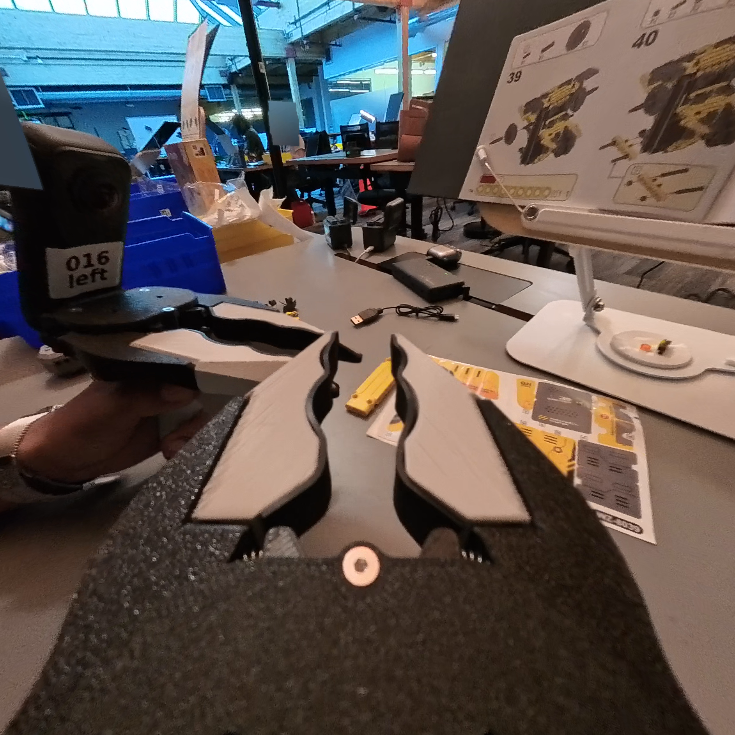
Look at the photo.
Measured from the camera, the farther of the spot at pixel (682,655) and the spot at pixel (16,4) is the spot at pixel (16,4).
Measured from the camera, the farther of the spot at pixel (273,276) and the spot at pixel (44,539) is the spot at pixel (273,276).
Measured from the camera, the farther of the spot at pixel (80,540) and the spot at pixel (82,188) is the spot at pixel (80,540).
